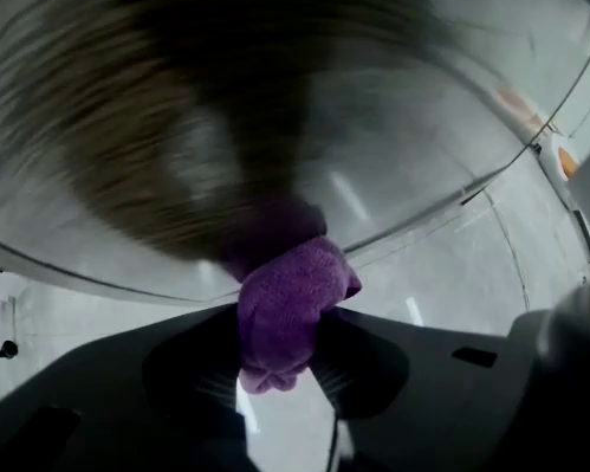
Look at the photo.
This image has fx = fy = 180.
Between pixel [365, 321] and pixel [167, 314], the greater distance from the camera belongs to pixel [167, 314].
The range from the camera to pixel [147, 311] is 31.1 centimetres.
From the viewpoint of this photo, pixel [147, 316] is 30.7 centimetres away.
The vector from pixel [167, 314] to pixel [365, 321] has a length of 41.4 centimetres.
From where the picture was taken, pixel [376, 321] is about 7.1 centimetres away.
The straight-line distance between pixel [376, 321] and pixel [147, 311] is 45.7 centimetres.
